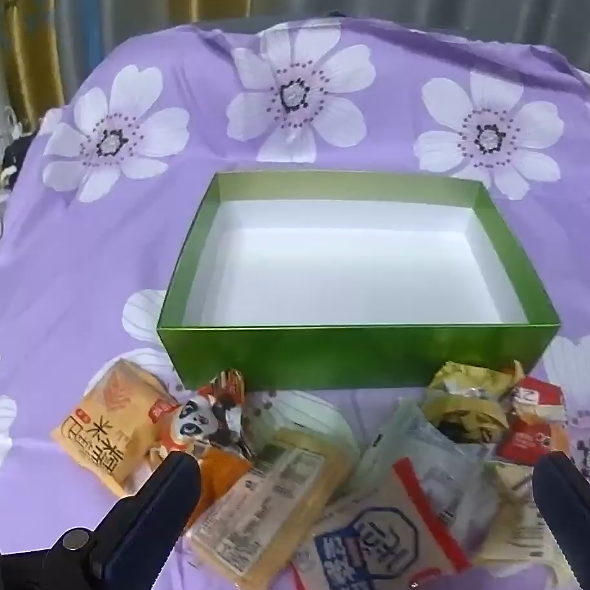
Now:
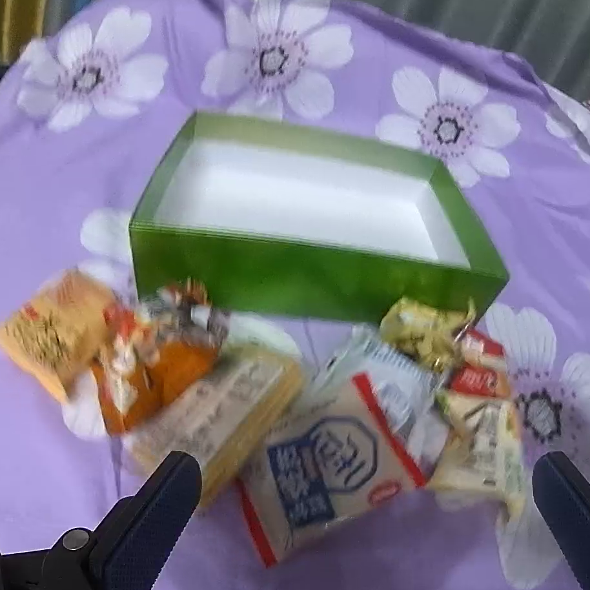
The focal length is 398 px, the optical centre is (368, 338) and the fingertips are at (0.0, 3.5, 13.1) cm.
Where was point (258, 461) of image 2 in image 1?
[307, 549]
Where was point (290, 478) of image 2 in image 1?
[336, 565]
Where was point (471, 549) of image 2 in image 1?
out of view
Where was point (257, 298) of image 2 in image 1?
[301, 374]
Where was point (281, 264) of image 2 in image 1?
[318, 347]
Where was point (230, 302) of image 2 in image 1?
[275, 381]
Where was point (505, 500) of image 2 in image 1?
[552, 566]
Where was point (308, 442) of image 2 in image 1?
[352, 532]
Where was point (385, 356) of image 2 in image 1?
[429, 436]
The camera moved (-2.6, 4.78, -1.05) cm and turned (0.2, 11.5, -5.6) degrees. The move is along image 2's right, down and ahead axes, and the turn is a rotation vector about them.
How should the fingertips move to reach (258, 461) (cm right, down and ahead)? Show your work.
In image 1: (307, 549)
Lens distortion: too large to triangulate
Estimated depth ≈ 19.5 cm
Right of the camera ≈ -5.7 cm
Down from the camera ≈ 6.4 cm
Offset = (right, down, depth) − fingertips = (-5.7, 6.4, 19.5) − (0.0, 3.5, 13.1) = (-5.7, 2.9, 6.4) cm
Between the fingers? no
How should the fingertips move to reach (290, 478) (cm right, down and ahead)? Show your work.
In image 1: (336, 565)
Lens distortion: too large to triangulate
Estimated depth ≈ 19.1 cm
Right of the camera ≈ -3.9 cm
Down from the camera ≈ 7.1 cm
Offset = (right, down, depth) − fingertips = (-3.9, 7.1, 19.1) − (0.0, 3.5, 13.1) = (-3.9, 3.6, 6.0) cm
Between the fingers? no
